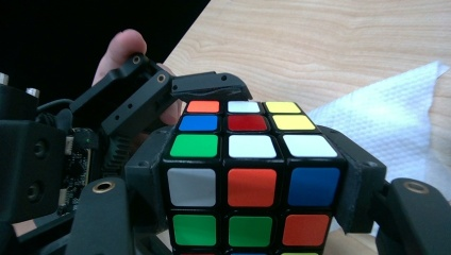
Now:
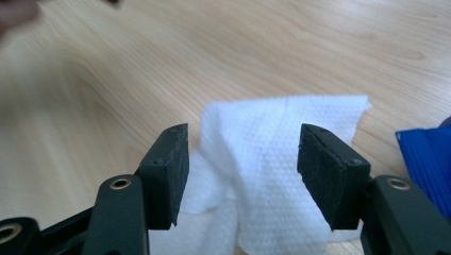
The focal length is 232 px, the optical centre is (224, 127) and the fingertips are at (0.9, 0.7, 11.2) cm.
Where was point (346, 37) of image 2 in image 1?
[403, 4]
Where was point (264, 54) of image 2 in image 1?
[323, 56]
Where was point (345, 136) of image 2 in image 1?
[421, 109]
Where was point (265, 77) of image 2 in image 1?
[330, 77]
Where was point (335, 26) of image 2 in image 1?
out of view
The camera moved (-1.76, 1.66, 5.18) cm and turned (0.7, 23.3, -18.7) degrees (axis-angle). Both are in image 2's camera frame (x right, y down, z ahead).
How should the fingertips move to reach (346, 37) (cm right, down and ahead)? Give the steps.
In image 1: (403, 4)
Lens distortion: small
With the camera's turn undone = (403, 4) rotated by (-0.7, -23.3, 18.7) degrees = (306, 69)
Shift in x = 306 − 346 = -40 px
Pixels from centre = 306 − 224 = 82 px
Depth = (focal length × move right − pixels from centre × move ahead) / shift = (232 × (-1.76) − 82 × 5.18) / (-40) = (-408.32 − 424.76) / (-40) = -833.08 / (-40) = 20.8 cm
Right of the camera = (x − centre x) × depth / focal length = (346 − 224) × 20.8 / 232 = 10.9 cm
Down from the camera = (y − centre y) × depth / focal length = (37 − 127) × 20.8 / 232 = -8.1 cm
Offset = (right, down, depth) − fingertips = (10.9, -8.1, 20.8) − (0.9, 0.7, 11.2) = (10.0, -8.8, 9.6) cm
Between the fingers? no
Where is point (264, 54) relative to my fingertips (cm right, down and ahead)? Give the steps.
In image 1: (323, 56)
Lens distortion: small
With the camera's turn undone = (323, 56) rotated by (-0.7, -23.3, 18.7) degrees = (240, 83)
Shift in y = 83 − 54 = 29 px
Pixels from centre = 83 − 127 = -44 px
Depth = (focal length × move down − pixels from centre × move ahead) / shift = (232 × 1.66 − (-44) × 5.18) / 29 = (385.12 − (-227.92)) / 29 = 613.04 / 29 = 21.1 cm
Right of the camera = (x − centre x) × depth / focal length = (264 − 224) × 21.1 / 232 = 3.6 cm
Down from the camera = (y − centre y) × depth / focal length = (54 − 127) × 21.1 / 232 = -6.6 cm
Offset = (right, down, depth) − fingertips = (3.6, -6.6, 21.1) − (0.9, 0.7, 11.2) = (2.7, -7.3, 9.9) cm
Between the fingers? no
